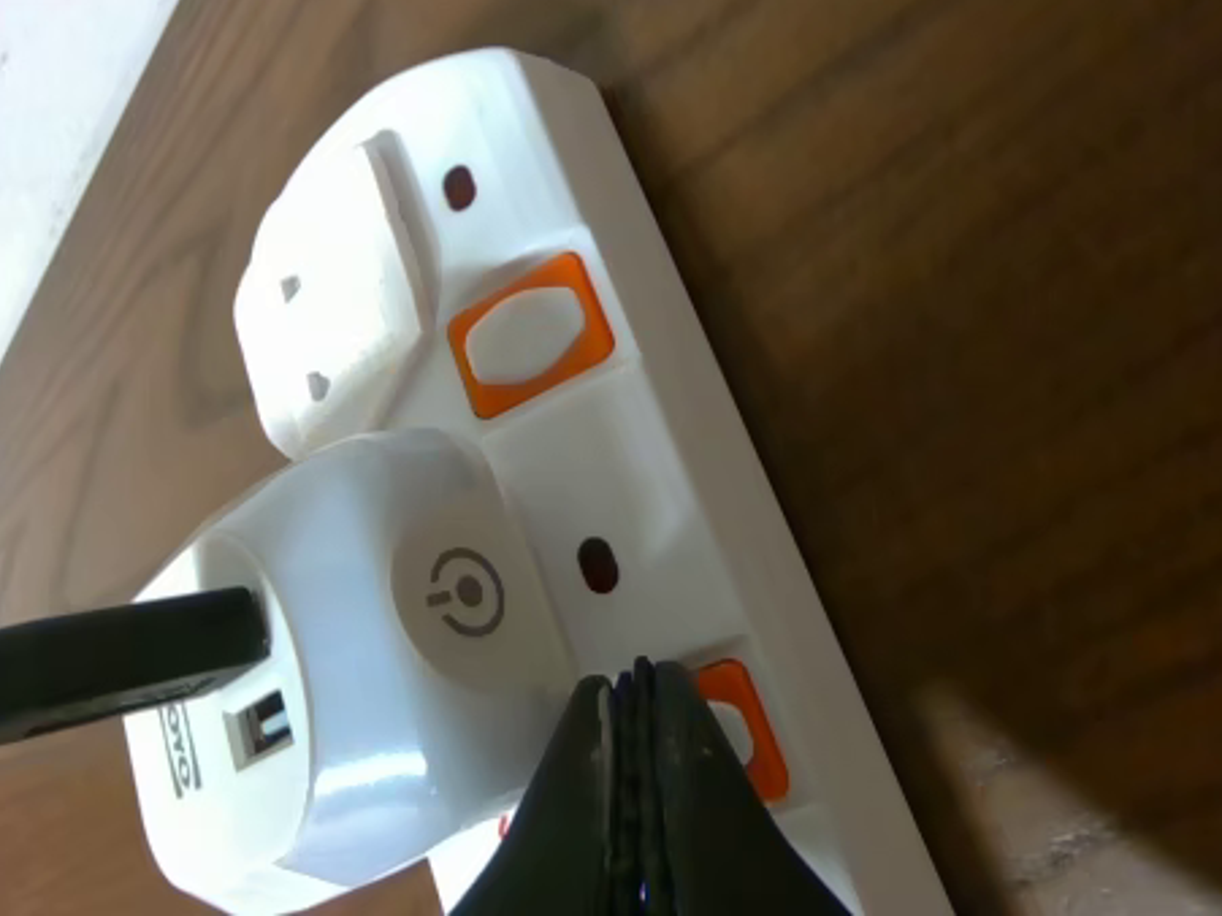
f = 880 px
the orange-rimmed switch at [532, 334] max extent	0.8 inches.
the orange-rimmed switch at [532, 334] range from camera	4.5 inches.
